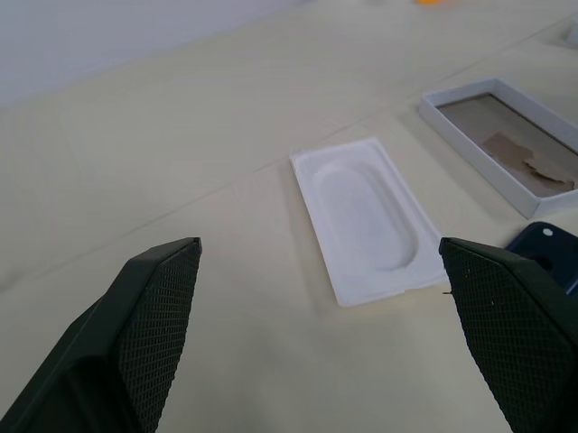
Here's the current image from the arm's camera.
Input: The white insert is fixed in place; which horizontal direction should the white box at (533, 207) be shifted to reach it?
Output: left
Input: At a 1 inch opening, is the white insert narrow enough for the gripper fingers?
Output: No
